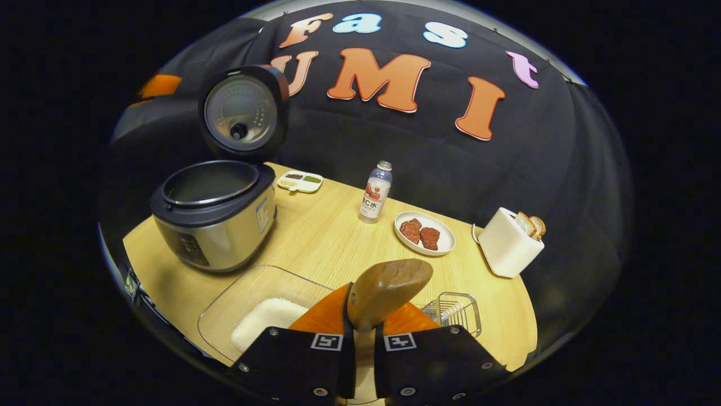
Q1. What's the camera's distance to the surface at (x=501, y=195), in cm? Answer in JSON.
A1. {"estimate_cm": 59.9}

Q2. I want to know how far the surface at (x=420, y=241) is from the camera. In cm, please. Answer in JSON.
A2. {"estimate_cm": 49.2}

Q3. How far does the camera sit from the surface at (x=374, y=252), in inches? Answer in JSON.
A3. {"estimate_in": 16.5}

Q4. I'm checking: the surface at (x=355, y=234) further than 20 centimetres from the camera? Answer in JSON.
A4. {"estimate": true}

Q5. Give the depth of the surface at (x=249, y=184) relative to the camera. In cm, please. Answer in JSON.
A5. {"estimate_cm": 25.6}

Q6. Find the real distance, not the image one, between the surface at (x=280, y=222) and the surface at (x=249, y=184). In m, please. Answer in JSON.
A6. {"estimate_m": 0.213}

